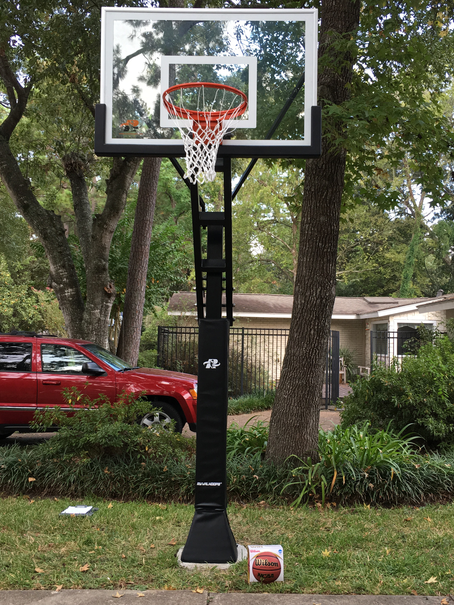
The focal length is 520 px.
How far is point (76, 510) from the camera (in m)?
5.395
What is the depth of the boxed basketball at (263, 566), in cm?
396.7
